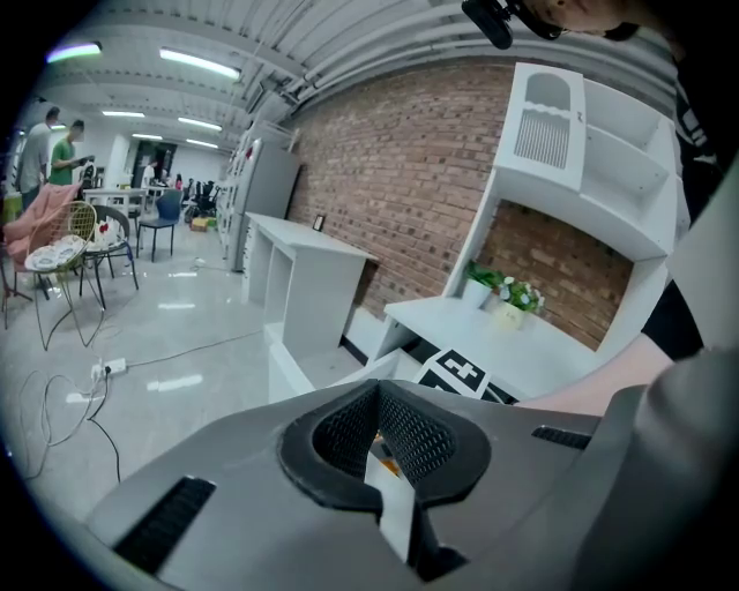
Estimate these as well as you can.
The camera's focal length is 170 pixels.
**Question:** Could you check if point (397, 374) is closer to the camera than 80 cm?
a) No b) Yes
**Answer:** b) Yes

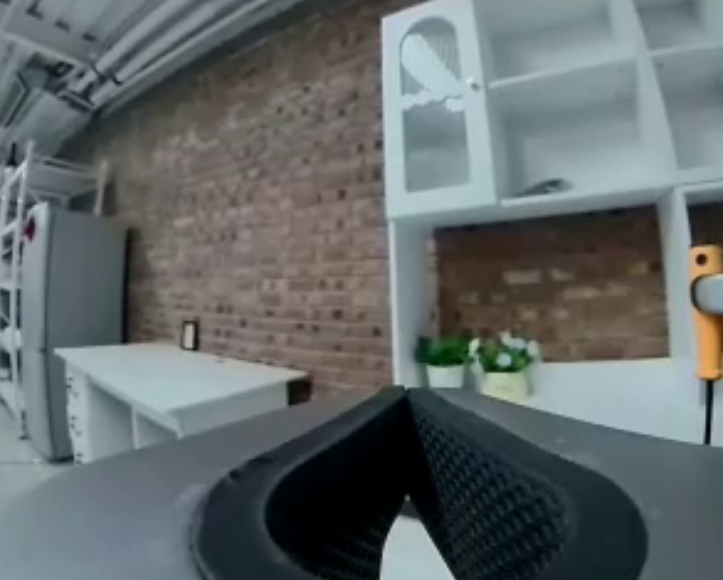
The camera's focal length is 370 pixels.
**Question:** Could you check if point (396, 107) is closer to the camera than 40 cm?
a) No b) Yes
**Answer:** a) No

